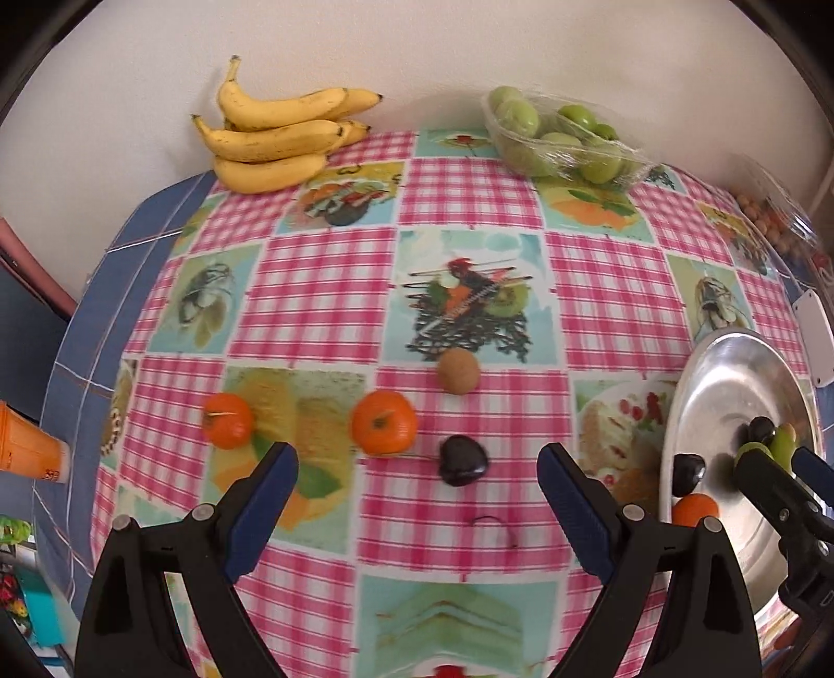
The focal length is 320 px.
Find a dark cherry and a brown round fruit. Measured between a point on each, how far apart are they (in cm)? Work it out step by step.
Dark cherry: pixel (464, 462), depth ≈ 15.9 cm
Brown round fruit: pixel (458, 370), depth ≈ 17.9 cm
Offset in the image plane ≈ 4.7 cm
Depth offset = 17.9 - 15.9 = 2.0 cm
Straight-line distance = √(offset in the image plane² + depth offset²) = √(4.7² + 2.0²) = 5.1 cm
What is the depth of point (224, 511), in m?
0.069
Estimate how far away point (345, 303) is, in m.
0.230
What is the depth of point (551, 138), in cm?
25.6
